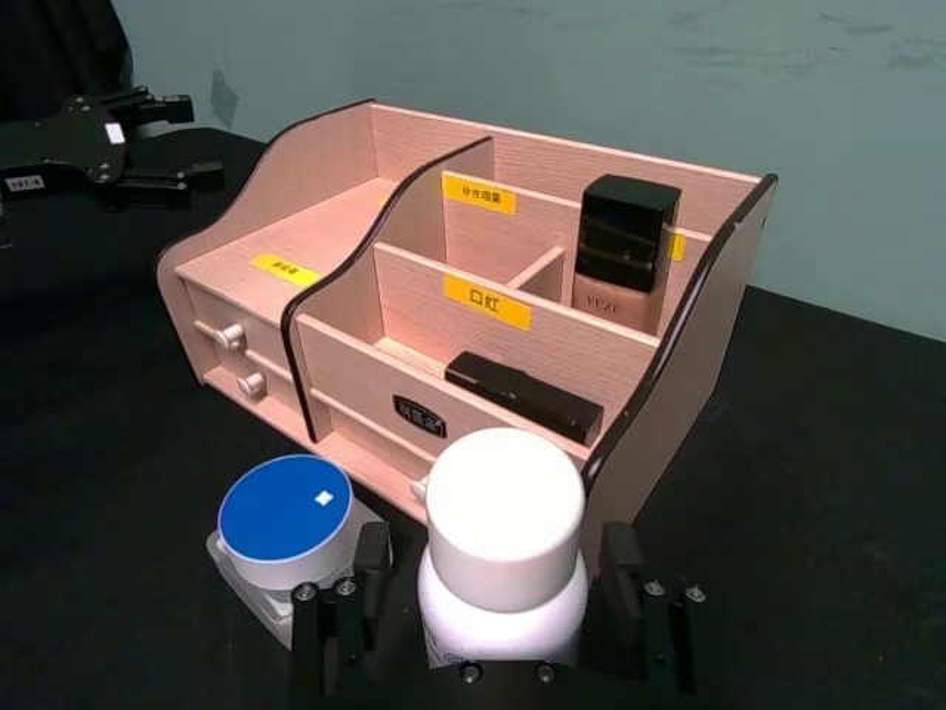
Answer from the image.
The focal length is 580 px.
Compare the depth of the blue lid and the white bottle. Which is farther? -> blue lid
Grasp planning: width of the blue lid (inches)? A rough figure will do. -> 2
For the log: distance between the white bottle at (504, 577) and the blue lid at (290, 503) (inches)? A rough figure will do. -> 6
